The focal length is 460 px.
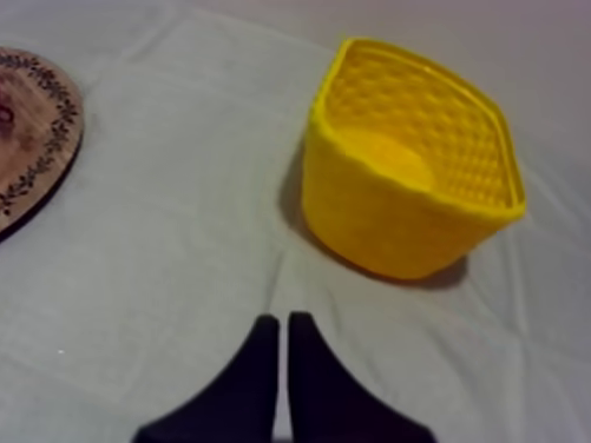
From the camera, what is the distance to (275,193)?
0.396m

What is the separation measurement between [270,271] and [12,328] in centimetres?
19.1

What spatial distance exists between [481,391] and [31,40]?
0.593 metres

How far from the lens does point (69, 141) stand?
1.153ft

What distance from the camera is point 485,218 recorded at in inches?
11.48

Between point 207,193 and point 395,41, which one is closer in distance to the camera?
point 207,193

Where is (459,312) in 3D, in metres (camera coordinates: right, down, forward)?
(0.140, 0.078, 0.370)

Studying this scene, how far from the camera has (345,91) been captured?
0.451 m

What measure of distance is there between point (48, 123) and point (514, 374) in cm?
46.3

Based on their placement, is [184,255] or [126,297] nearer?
[126,297]

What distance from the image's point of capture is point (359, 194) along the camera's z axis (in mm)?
303

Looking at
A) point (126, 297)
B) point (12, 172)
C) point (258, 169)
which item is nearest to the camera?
point (126, 297)

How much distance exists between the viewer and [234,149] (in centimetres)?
41.9

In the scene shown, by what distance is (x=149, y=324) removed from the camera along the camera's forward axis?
285 millimetres

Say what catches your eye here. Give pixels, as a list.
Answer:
- basket [413, 177]

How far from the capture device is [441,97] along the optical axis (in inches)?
17.82

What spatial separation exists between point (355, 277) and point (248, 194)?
0.113 m

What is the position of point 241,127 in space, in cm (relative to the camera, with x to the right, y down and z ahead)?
(-5.3, -9.2, 44.2)
